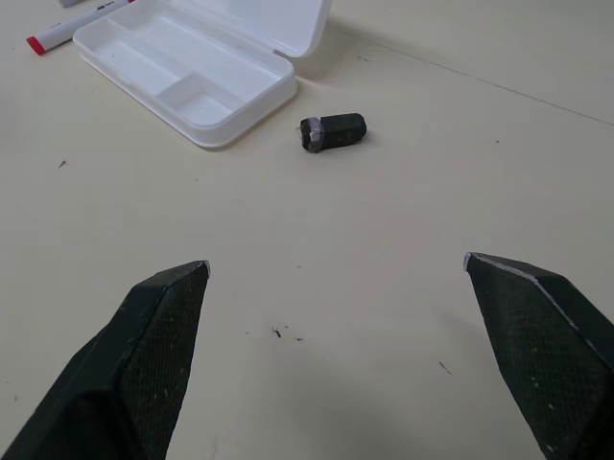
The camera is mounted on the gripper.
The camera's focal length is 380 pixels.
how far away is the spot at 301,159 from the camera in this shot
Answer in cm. Around 24 cm.
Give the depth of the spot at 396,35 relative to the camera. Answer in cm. Around 30 cm.
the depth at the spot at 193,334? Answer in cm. Around 9 cm.
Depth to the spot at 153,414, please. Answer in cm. Around 7 cm.
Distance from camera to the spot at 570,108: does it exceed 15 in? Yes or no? No.
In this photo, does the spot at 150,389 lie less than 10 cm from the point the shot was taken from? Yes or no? Yes.
